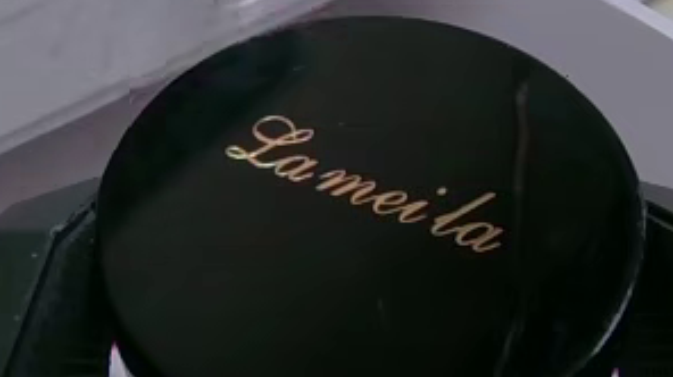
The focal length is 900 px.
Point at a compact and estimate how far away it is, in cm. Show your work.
Pixel: (369, 230)
Opposite edges: (105, 289), (633, 289)
Size in pixels = 633 - 105 = 528 px
True size ≈ 4.6 cm
Distance = focal length · true size / size in pixels = 900 · 4.6 / 528 = 7.8 cm
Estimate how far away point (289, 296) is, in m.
0.078
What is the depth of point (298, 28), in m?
0.099
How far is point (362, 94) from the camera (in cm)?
9.2
